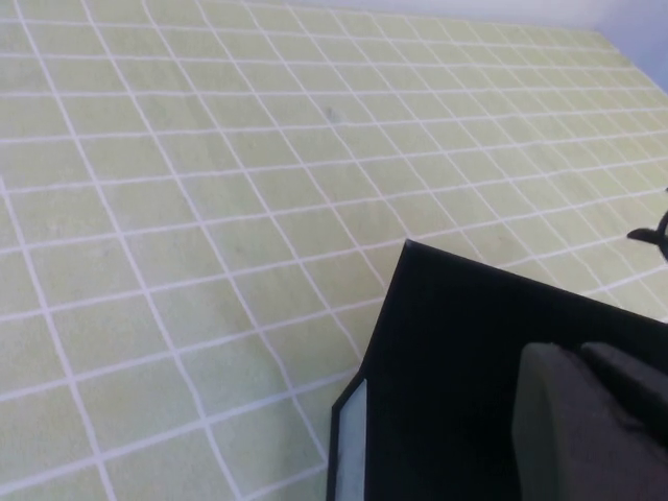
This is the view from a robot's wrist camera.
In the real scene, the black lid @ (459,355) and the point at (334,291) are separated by 10cm, point to point.
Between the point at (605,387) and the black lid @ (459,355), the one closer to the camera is the point at (605,387).
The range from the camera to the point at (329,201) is 43cm.
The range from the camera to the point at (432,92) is 59cm.
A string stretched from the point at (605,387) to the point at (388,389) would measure 21cm.
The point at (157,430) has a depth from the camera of 28cm.
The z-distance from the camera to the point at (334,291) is 38cm.
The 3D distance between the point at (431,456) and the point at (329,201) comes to 19cm.
